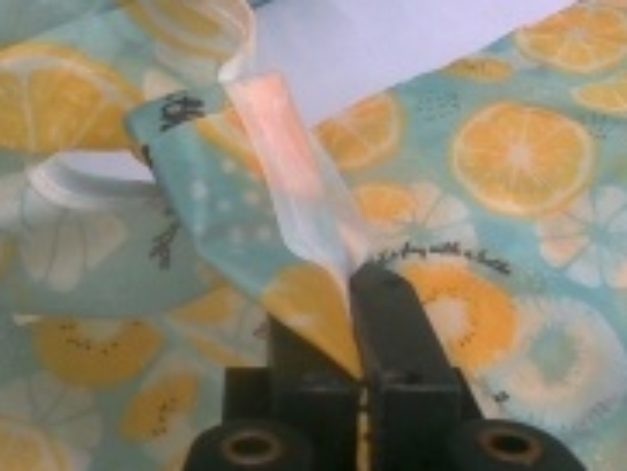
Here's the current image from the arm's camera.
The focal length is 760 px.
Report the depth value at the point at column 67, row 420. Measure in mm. 244mm.
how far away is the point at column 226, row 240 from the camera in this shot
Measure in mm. 98mm.
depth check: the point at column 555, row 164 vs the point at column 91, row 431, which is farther The point at column 555, row 164.
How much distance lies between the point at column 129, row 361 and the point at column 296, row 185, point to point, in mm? 168mm.
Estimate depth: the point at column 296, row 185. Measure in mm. 107mm.
